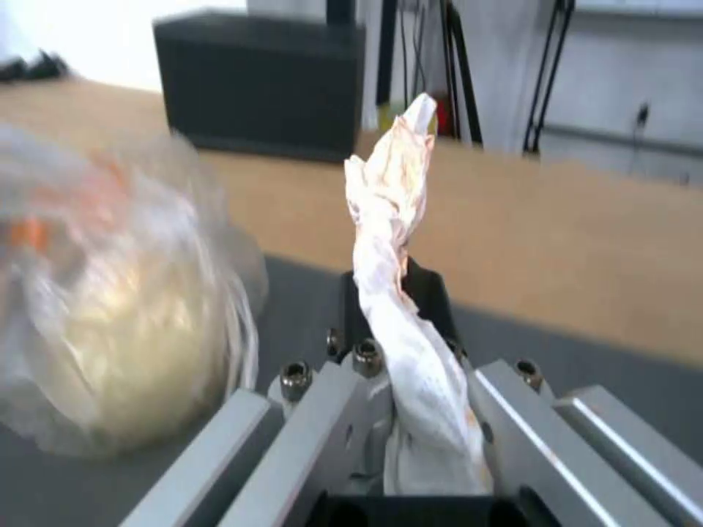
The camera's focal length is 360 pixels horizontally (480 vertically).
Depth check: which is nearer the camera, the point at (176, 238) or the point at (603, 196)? the point at (176, 238)
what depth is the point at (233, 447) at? 0.065 m
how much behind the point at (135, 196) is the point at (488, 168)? 0.266 m
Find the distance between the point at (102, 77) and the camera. 0.572 m
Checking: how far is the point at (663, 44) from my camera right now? 2.067 m
